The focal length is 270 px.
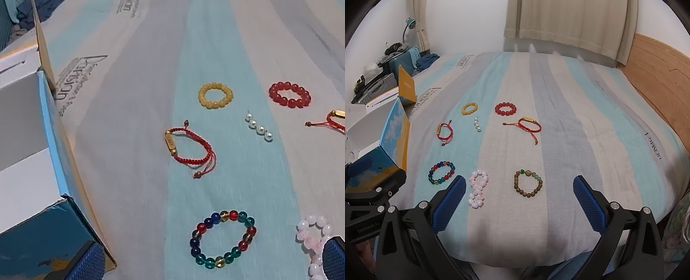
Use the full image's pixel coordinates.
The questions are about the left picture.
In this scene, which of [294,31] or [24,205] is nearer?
[24,205]

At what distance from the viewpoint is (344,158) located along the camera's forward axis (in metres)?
0.30

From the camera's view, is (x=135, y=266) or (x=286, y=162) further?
(x=286, y=162)

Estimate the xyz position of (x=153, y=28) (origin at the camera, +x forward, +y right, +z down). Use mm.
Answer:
(724, -63, -316)

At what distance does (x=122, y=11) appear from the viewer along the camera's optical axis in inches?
35.31

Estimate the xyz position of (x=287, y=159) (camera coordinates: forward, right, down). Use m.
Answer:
(0.311, 0.140, 0.022)

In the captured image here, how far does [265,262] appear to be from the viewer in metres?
0.22

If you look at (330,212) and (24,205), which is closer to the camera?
(330,212)

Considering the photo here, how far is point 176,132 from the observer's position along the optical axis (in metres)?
0.37

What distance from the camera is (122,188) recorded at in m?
0.31

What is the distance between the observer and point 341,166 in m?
0.29

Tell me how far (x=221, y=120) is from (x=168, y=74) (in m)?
0.17

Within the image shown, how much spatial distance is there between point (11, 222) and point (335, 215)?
1.262 ft

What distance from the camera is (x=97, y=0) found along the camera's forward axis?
99.7 cm

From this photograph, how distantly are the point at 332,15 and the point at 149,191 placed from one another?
0.89 meters

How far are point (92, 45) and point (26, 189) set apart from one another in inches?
19.19

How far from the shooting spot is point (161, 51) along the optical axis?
59.0 cm
